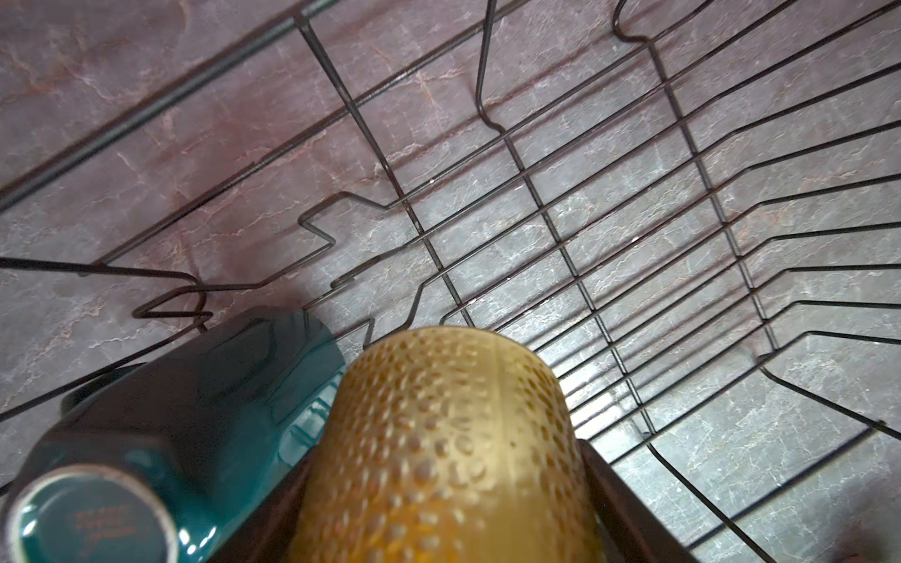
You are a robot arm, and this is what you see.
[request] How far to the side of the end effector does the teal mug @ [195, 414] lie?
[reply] The arm's lateral step to align the jaws with the teal mug @ [195, 414] is 0.084m to the left.
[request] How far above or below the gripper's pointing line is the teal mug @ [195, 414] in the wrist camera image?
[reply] In the gripper frame, the vertical correction needed to align with the teal mug @ [195, 414] is 0.003m up.
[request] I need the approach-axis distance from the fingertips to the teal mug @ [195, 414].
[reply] The axial distance from the jaws to the teal mug @ [195, 414] is 0.012m.
